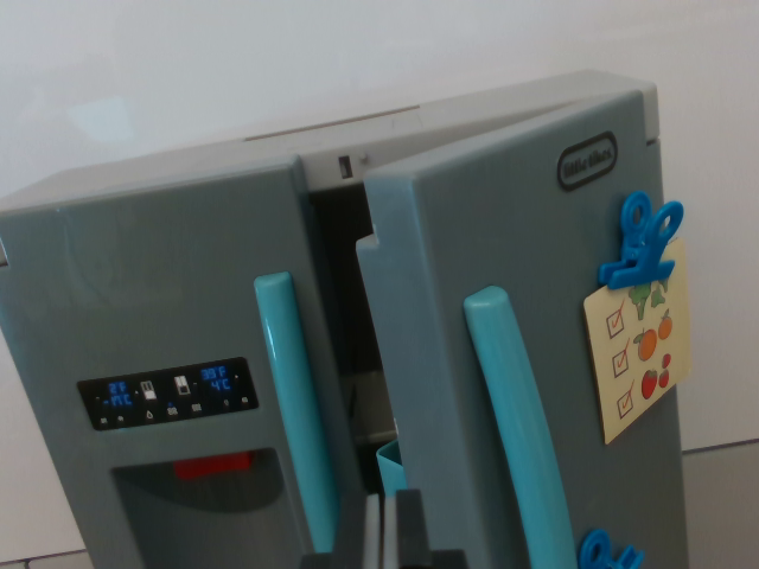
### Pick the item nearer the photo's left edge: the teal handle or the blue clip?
the teal handle

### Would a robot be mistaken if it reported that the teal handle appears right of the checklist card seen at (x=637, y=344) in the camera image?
yes

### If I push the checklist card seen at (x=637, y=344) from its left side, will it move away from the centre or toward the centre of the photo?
away from the centre

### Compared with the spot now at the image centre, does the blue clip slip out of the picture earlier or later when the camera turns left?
earlier

